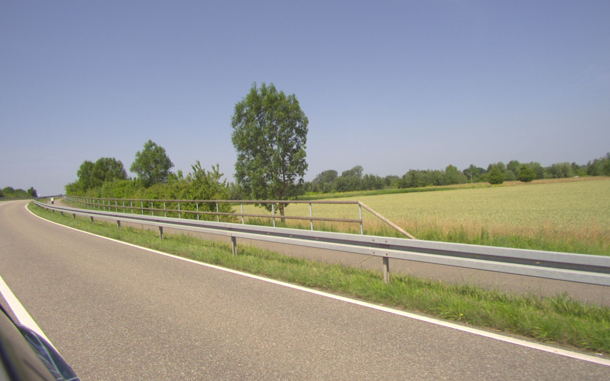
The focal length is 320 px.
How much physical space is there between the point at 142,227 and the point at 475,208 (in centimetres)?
2283

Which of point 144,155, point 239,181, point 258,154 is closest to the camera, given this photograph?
point 258,154

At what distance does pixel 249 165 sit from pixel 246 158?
2.41ft

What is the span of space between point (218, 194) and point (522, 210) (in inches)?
777

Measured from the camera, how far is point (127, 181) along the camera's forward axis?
29.9 m

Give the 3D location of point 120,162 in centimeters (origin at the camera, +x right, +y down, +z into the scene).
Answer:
(-2123, -314, 3689)

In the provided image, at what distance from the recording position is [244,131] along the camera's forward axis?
46.0ft

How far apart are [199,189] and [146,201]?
22.6 ft

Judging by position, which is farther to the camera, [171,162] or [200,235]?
[171,162]

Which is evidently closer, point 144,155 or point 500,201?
point 144,155

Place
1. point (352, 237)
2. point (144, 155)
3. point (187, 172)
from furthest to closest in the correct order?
point (144, 155) → point (187, 172) → point (352, 237)

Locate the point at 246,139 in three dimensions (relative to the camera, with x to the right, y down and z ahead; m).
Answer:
(-2.54, -2.16, 13.98)

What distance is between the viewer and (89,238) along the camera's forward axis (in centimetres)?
1057

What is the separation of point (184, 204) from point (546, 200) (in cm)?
2733

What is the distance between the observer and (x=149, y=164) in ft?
81.5

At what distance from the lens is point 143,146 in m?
25.7

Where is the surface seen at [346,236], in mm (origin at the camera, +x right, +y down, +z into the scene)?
(1287, 1391, 9982)

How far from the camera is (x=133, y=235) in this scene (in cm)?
1034

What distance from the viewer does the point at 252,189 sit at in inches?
598

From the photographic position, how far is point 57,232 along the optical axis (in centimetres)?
1256

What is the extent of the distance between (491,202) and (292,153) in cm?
2244

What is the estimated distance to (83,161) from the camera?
4678 cm
